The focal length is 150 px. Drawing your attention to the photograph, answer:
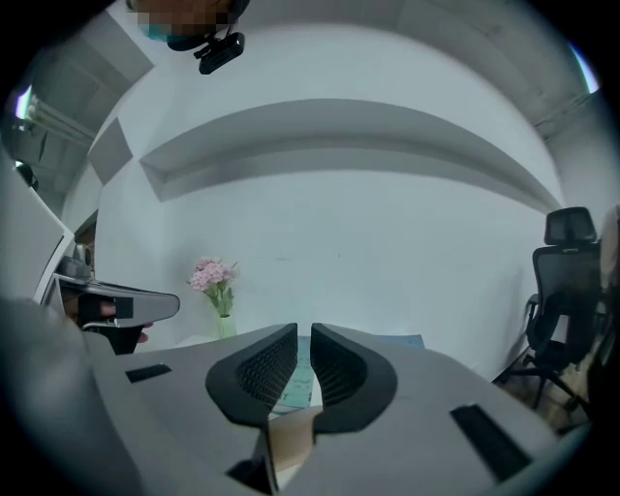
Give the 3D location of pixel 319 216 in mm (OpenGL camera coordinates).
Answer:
(27, 104, -437)

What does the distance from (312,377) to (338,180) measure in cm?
52.9

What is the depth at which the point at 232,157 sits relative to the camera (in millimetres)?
455

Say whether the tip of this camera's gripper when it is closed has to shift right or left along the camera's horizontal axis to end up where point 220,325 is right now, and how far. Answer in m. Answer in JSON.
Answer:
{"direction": "left", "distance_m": 0.245}

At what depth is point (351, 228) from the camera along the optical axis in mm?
432

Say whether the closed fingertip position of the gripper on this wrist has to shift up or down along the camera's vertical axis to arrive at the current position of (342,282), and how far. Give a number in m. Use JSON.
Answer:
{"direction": "down", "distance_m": 0.041}

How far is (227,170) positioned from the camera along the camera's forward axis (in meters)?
0.454

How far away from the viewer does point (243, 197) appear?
0.448 m

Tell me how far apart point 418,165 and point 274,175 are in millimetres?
525

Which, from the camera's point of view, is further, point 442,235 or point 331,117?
point 442,235

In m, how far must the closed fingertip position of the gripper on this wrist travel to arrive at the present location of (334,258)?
0.336

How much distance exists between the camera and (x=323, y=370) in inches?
3.36

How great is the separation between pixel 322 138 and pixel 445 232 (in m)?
0.556

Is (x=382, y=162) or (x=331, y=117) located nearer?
(x=331, y=117)

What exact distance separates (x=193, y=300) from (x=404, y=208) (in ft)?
2.651

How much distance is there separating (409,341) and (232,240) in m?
0.627

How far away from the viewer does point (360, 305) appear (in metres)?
0.423

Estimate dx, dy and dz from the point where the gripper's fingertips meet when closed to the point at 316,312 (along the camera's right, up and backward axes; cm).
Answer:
(2.5, -13.4, -32.0)

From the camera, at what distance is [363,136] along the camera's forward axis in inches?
17.09

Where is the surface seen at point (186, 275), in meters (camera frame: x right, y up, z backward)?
(-0.459, -0.092, -0.446)

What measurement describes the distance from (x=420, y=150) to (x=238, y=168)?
2.291 ft

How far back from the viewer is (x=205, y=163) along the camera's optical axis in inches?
18.10

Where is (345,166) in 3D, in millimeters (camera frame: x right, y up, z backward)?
(116, 281, -439)

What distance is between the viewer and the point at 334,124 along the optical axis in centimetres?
38.7
